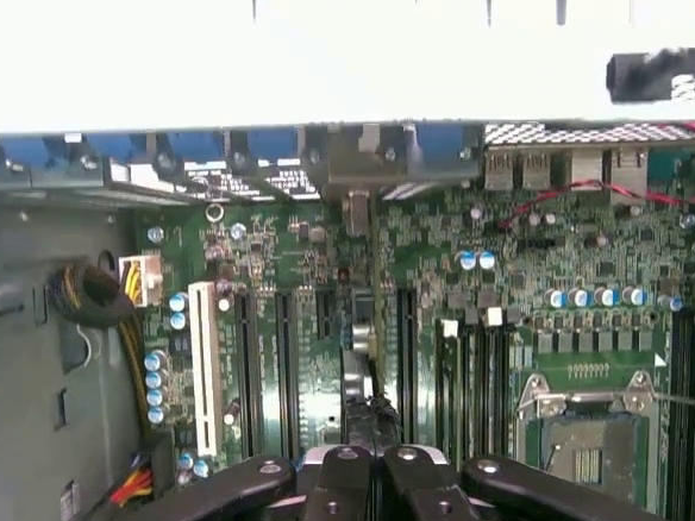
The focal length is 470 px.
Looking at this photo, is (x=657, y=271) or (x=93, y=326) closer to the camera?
(x=93, y=326)

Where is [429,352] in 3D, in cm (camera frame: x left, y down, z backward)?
(-4.2, 4.8, -24.1)

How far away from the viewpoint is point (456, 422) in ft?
0.793

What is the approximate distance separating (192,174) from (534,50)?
91 millimetres

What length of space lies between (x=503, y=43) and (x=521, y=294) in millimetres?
176

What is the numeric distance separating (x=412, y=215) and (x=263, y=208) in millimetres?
75

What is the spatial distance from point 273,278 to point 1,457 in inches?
5.09

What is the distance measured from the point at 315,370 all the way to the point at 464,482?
151 mm

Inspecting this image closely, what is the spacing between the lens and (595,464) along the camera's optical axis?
0.245 metres

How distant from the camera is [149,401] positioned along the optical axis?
232 millimetres

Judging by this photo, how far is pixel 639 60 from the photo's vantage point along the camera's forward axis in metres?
0.087

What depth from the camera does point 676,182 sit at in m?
0.237

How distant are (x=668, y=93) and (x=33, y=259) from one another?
0.640 feet

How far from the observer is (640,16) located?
0.087 metres

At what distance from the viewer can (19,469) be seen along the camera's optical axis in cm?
15.8

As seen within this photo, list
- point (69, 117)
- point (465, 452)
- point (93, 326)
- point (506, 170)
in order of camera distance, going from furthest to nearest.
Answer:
point (465, 452)
point (506, 170)
point (93, 326)
point (69, 117)

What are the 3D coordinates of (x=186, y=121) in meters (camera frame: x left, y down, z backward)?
(0.029, -0.025, -0.086)

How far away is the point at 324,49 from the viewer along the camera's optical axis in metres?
0.085

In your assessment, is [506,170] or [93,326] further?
[506,170]

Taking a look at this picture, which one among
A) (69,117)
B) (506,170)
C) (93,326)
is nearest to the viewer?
(69,117)

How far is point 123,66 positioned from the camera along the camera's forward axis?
0.084 m

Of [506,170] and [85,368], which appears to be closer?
[85,368]

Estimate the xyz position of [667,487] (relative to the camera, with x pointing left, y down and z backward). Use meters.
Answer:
(-0.171, 0.122, -0.246)
